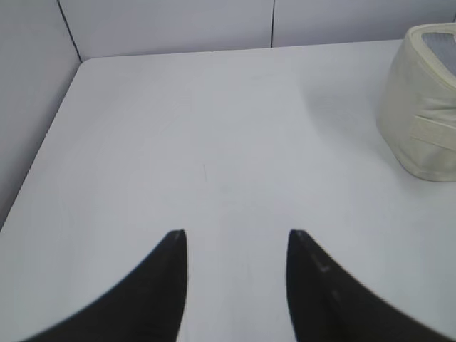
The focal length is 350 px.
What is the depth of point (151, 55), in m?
0.676
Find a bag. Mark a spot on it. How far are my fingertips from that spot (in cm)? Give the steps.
Where the fingertips would meet: at (235, 262), depth ≈ 12.0 cm
Bag: at (421, 106), depth ≈ 39.4 cm
Forward = object depth - fingertip depth = 39.4 - 12.0 = 27.4 cm
Right of the fingertips ≈ 21.3 cm
Down from the fingertips ≈ -9.4 cm
Total distance = √(forward² + right² + down²) = √(27.4² + 21.3² + (-9.4)²) = 36.0 cm
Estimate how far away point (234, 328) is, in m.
0.326
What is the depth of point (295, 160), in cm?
47.1
